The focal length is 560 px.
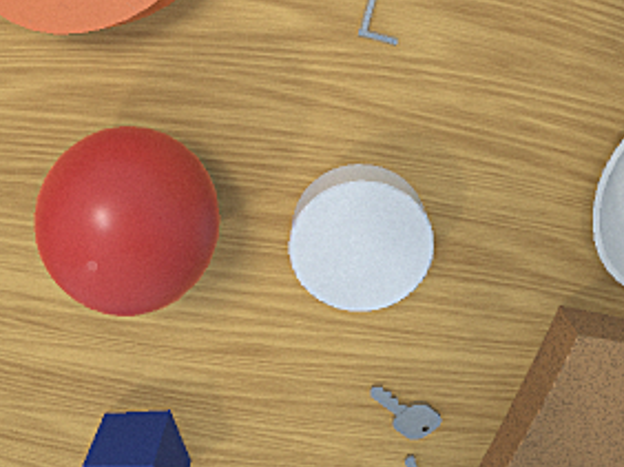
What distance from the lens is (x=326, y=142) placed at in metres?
0.21

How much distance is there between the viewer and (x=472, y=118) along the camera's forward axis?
20.4 centimetres

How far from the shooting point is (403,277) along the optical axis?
0.688 ft

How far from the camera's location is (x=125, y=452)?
0.24 m

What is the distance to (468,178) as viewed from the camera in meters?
0.21

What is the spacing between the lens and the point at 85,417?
27.5 centimetres

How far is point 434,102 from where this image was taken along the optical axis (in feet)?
0.67

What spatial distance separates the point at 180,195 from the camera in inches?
6.64
